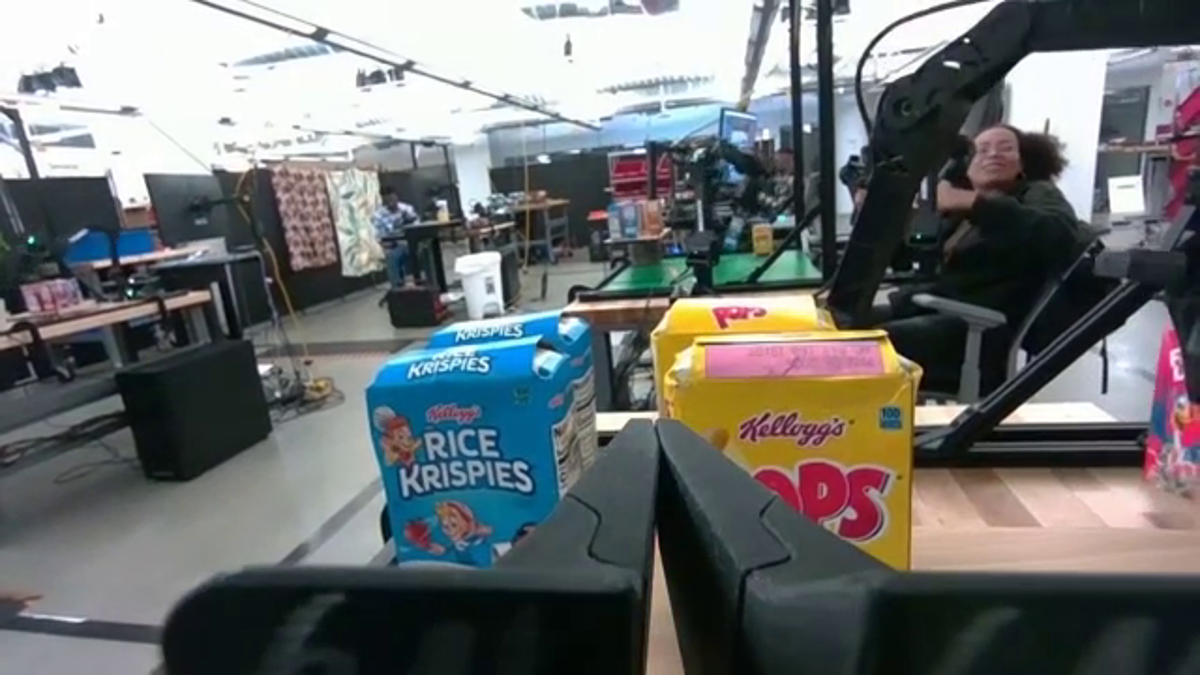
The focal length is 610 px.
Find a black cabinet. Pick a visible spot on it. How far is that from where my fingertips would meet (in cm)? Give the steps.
Where the fingertips would meet: pixel (660, 449), depth: about 11.0 cm
Black cabinet: pixel (194, 404), depth: about 314.1 cm
Forward = object depth - fingertip depth = 314.1 - 11.0 = 303.1 cm
Right of the fingertips: about -215.0 cm
Down from the fingertips: about 30.0 cm
Total distance = sqrt(forward^2 + right^2 + down^2) = sqrt(303.1^2 + (-215.0)^2 + 30.0^2) = 372.8 cm
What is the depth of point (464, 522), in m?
0.24
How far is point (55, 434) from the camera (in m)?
3.25
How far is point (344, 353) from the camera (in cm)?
517.5
